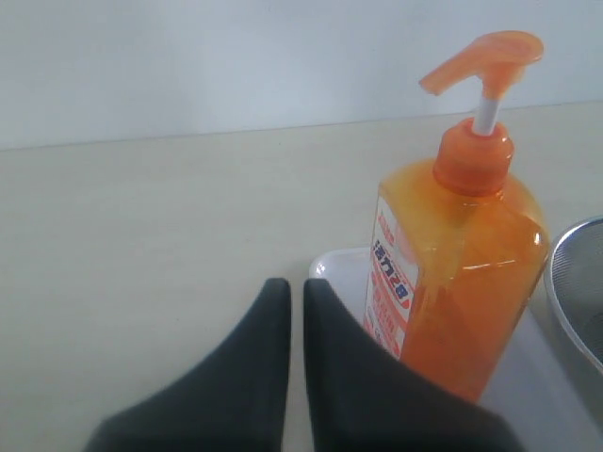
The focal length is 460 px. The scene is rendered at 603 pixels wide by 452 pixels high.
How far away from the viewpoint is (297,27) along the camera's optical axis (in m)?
0.581

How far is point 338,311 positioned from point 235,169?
522 millimetres

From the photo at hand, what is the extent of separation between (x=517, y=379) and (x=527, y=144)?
37.4 cm

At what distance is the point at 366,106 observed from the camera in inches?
26.74

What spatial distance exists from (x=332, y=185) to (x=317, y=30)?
0.196 metres

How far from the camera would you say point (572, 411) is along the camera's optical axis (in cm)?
36.9

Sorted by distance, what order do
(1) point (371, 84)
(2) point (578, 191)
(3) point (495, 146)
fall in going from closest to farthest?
(3) point (495, 146) < (2) point (578, 191) < (1) point (371, 84)

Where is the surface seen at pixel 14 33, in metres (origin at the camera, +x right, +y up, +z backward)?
(-0.324, 0.196, -0.533)

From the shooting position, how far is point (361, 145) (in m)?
0.650

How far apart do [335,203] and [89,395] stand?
31.9cm

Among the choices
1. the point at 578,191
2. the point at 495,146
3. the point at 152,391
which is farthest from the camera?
the point at 578,191

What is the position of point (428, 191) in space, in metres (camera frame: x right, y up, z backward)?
(0.070, 0.007, -0.251)

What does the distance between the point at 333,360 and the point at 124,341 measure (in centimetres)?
38.9

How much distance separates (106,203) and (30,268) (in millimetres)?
111

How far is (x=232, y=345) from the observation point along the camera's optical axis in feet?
0.268

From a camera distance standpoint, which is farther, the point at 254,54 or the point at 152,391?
the point at 254,54

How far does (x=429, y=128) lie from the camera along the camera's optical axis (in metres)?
0.684

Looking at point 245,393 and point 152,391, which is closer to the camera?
point 245,393

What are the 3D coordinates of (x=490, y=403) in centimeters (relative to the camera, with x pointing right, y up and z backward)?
(15.3, -15.9, -37.6)

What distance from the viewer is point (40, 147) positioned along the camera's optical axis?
2.092 feet

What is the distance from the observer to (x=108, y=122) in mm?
627

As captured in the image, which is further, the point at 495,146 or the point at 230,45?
the point at 230,45

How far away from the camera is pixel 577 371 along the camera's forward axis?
0.394m
